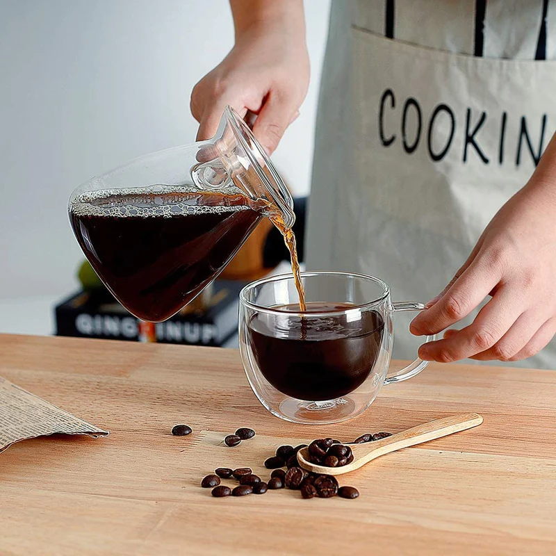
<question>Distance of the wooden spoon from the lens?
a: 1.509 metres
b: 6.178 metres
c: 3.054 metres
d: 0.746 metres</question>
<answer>d</answer>
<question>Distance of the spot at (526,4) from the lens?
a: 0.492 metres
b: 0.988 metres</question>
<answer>b</answer>
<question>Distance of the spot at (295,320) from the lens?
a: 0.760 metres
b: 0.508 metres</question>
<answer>a</answer>
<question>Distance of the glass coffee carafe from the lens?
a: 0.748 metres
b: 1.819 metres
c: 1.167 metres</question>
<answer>a</answer>
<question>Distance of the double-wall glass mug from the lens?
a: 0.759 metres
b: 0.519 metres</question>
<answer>a</answer>
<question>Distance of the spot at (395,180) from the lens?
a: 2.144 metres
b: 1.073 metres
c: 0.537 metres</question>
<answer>b</answer>
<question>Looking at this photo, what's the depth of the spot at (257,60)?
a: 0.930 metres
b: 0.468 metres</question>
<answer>a</answer>
